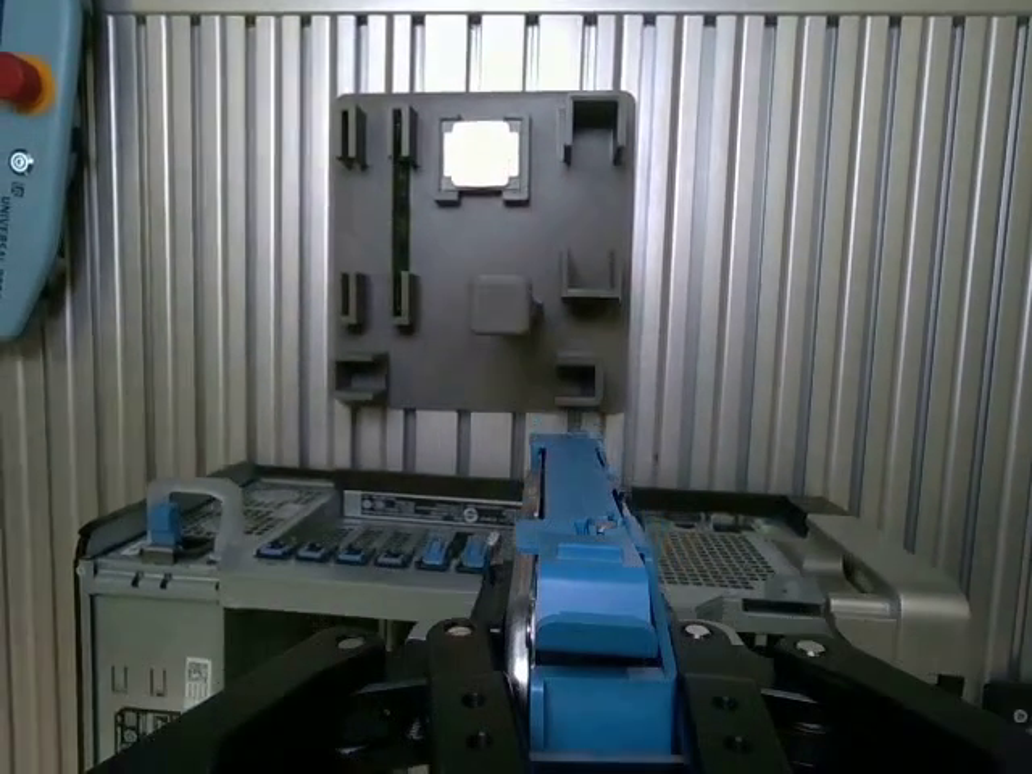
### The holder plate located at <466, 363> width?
Around 20.6cm across.

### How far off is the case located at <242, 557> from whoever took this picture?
Around 31.7cm.

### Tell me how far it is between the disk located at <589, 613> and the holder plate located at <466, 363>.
About 34.9cm apart.

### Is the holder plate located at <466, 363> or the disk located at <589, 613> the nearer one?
The closer one is the disk.

